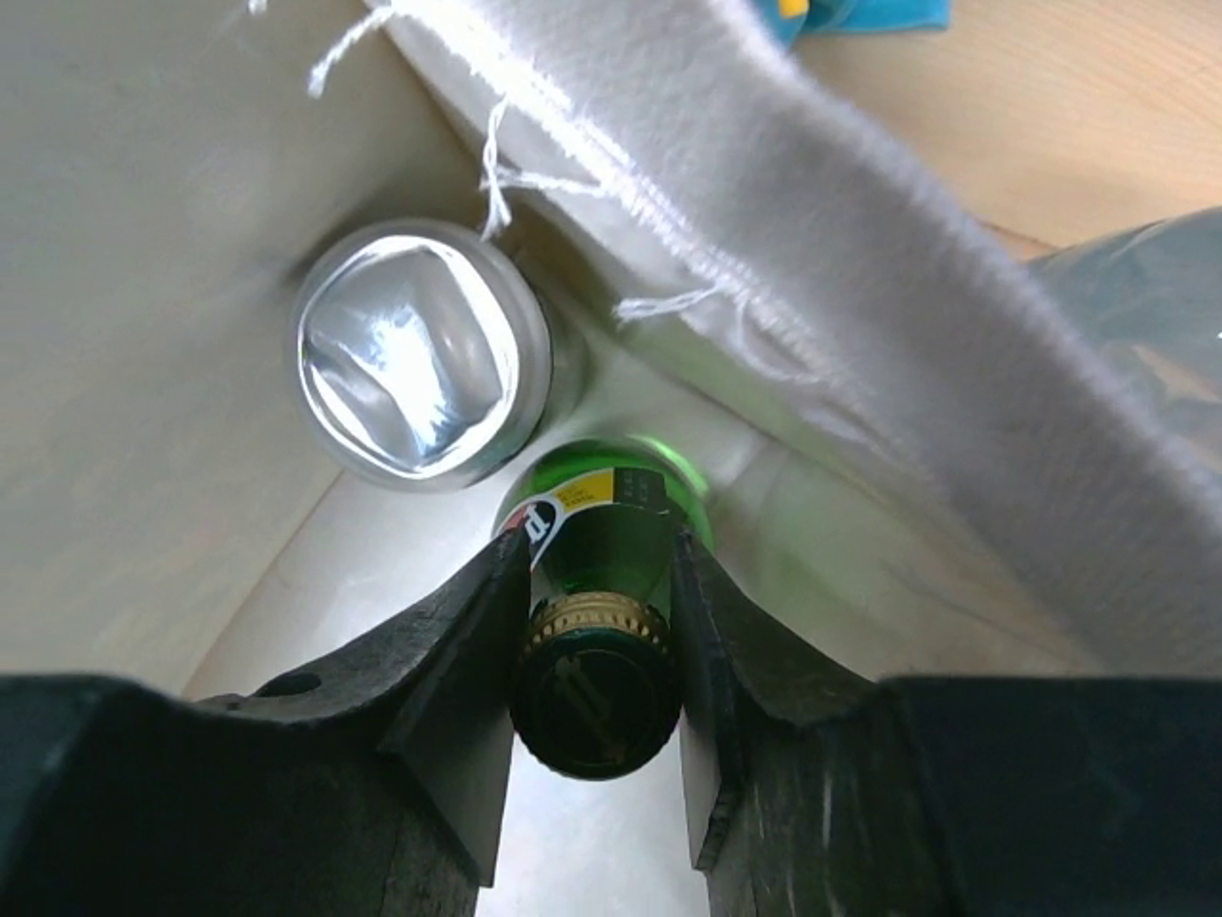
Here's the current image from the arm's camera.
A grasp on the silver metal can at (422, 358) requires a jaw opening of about 0.05 meters.
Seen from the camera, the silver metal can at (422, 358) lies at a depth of 0.15 meters.
